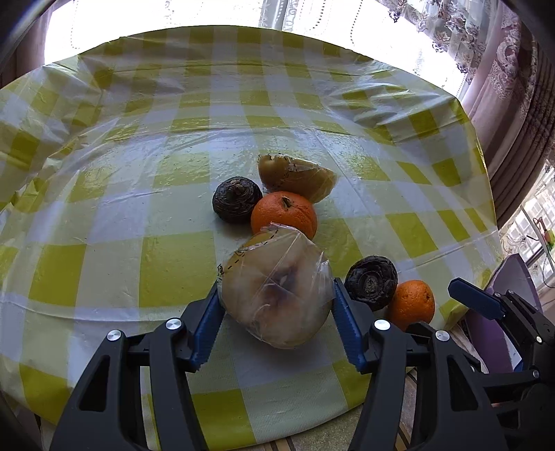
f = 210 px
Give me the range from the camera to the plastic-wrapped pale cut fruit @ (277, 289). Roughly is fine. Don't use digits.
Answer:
one hundred five millimetres
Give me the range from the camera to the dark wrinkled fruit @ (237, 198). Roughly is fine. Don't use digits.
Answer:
one hundred fifty-one millimetres
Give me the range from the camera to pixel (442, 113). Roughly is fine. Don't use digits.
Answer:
two hundred ninety-seven millimetres
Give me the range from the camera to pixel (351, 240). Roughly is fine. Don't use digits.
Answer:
one hundred seventy-five millimetres
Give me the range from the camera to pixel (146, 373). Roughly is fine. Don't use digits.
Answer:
eighty-six millimetres
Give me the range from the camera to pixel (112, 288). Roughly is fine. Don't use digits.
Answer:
one hundred ten millimetres
